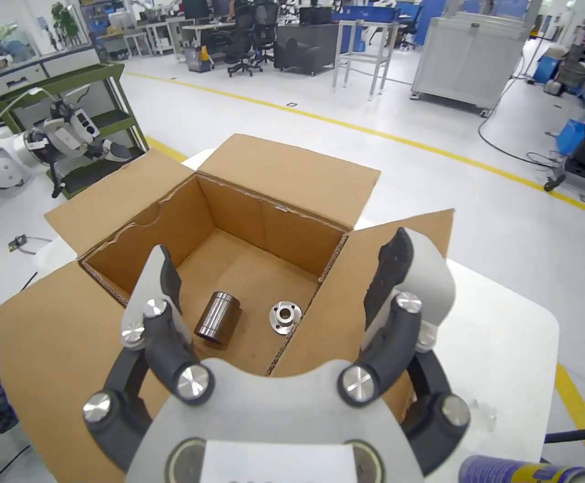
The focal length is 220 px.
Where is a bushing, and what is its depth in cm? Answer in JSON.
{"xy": [285, 314], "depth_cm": 38.1}
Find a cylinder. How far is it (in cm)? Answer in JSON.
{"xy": [217, 316], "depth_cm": 32.8}
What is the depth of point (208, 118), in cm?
263.3
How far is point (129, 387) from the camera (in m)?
0.069
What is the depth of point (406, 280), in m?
0.079
